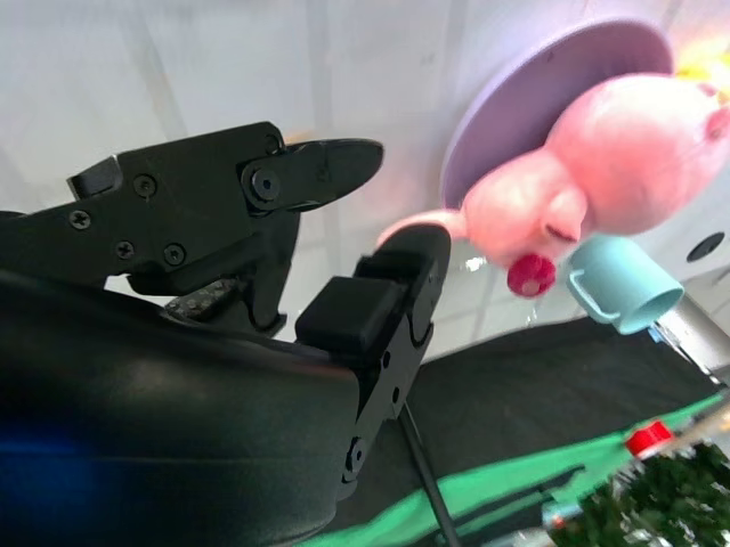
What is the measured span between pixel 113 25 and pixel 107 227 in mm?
191

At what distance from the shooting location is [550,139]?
0.325 m

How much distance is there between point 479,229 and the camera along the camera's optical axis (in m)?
0.325

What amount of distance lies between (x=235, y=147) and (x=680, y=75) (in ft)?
1.326

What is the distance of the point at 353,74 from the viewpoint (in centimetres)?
27.4

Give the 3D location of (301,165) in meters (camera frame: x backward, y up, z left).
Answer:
(-0.098, 0.024, 0.014)

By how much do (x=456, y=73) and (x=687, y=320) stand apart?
1.808 m

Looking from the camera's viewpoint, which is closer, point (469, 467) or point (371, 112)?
point (371, 112)

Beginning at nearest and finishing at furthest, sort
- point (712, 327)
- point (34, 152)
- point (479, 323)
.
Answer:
point (34, 152), point (479, 323), point (712, 327)

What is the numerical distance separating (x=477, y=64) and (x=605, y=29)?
0.083 metres

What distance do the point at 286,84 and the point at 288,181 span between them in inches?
7.57

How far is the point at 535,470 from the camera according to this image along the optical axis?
2.705ft

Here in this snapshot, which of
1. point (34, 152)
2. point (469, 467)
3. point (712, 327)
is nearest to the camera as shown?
point (34, 152)

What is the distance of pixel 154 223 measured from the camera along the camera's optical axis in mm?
77

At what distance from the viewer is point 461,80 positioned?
0.306m

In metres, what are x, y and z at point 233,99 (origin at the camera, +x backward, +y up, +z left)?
(-0.255, 0.101, 0.077)

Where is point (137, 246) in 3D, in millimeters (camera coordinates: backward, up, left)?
(-76, 5, 39)

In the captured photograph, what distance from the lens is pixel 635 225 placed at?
299 mm

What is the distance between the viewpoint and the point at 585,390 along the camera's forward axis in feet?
2.930

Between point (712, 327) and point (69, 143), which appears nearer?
point (69, 143)

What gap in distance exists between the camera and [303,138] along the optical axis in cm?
29.3

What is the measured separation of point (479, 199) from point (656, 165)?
0.109m

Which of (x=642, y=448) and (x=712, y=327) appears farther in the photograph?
(x=712, y=327)
